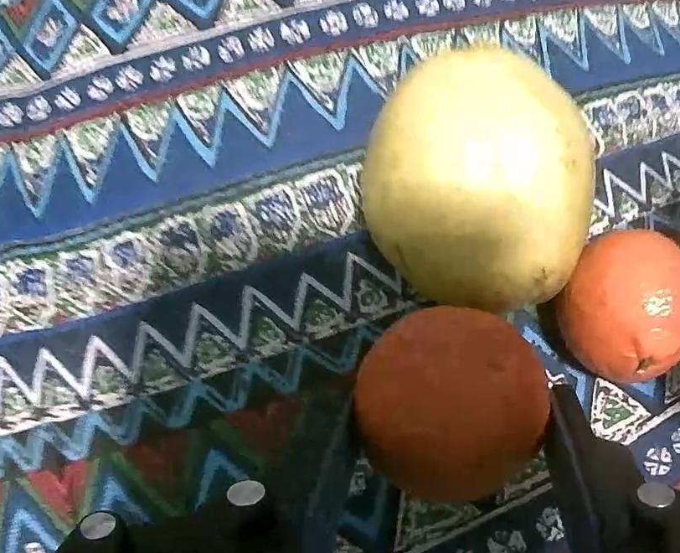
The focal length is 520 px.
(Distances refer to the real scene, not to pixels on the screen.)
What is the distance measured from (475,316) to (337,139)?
102 millimetres

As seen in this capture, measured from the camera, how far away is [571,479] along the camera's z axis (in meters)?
0.080

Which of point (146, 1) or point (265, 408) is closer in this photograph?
point (265, 408)

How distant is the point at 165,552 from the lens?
2.78 inches

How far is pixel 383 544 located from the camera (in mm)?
140

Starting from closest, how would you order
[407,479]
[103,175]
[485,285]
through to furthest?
[407,479], [485,285], [103,175]

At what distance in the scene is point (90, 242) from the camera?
0.166m

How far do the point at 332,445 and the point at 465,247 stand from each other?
0.061 meters

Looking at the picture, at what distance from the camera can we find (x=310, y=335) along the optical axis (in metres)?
0.163

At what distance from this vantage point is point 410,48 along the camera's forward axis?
0.200 meters

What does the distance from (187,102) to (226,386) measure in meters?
0.108

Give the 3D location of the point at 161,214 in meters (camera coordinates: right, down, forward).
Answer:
(-0.064, -0.021, 0.173)

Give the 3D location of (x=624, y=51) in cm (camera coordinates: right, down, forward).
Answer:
(13.3, -11.1, 20.4)

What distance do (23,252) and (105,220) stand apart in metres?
0.034

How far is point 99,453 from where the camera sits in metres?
0.141

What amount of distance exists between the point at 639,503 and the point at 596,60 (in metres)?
0.208

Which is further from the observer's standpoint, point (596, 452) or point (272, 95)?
point (272, 95)

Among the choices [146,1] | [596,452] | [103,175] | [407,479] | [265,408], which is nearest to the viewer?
[596,452]

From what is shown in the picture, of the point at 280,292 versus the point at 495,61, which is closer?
the point at 495,61

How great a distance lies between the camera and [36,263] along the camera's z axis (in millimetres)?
158

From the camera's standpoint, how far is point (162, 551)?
0.232ft

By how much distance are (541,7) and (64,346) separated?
0.802 feet

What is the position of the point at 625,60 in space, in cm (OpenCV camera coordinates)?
(13.3, -10.5, 20.3)
